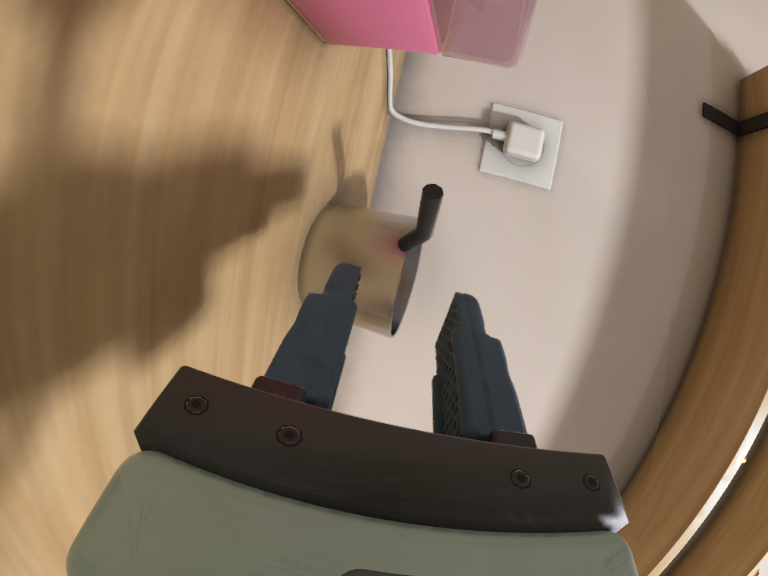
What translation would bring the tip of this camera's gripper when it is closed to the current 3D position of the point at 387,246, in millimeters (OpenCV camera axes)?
(-5, -37, 97)

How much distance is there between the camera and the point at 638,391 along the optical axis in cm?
37.2

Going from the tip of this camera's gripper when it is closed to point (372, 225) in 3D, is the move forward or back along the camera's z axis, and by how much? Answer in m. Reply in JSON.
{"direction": "forward", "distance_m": 0.108}

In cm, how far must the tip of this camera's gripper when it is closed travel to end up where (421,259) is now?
26.1

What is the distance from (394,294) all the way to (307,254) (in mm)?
70

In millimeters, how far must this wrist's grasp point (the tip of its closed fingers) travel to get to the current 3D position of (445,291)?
263

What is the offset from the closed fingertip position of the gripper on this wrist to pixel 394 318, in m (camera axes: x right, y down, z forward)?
(0.002, 0.019, 0.172)

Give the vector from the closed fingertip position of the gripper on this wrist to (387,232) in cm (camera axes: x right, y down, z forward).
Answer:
(-0.4, -4.7, 10.3)

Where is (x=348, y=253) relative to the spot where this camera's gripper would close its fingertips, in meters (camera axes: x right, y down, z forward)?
(-0.032, -0.032, 0.101)

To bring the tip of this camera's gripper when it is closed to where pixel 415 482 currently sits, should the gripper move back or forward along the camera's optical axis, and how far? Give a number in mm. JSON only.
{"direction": "back", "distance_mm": 98}

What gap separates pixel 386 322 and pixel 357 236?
0.212 feet

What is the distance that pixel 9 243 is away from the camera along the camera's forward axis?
0.199 feet

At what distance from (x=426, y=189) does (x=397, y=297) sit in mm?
159

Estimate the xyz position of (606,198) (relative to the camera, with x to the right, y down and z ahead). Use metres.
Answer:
(0.250, -0.100, 0.350)

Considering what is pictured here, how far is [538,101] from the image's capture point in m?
0.349

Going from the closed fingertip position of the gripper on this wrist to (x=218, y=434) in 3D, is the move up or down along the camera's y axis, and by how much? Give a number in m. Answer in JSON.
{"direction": "down", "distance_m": 0.016}

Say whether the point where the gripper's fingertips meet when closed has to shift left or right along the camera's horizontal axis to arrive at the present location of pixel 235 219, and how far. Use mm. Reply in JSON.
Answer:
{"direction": "left", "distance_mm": 82}

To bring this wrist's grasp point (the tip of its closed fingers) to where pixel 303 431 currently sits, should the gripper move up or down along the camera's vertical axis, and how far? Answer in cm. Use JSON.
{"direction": "down", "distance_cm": 1.7}

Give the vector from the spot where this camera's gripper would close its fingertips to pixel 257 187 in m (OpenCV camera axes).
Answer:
(-0.074, -0.062, 0.029)

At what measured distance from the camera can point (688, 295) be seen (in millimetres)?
340
